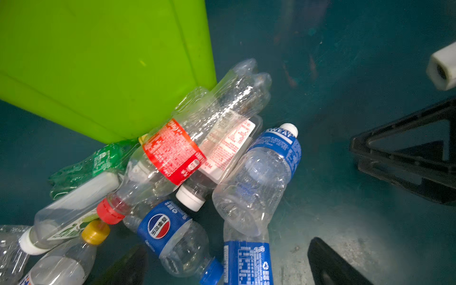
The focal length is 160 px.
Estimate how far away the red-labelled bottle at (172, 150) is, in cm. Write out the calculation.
True size ≈ 22.4 cm
Opposite edges: (100, 218), (256, 73)
Size in the image = sqrt((256 - 100)^2 + (218 - 73)^2) = 213 px
Depth = focal length * true size / size in the image = 160 * 22.4 / 213 = 16.8 cm
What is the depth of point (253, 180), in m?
0.155
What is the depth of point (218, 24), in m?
0.359
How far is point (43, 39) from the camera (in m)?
0.130
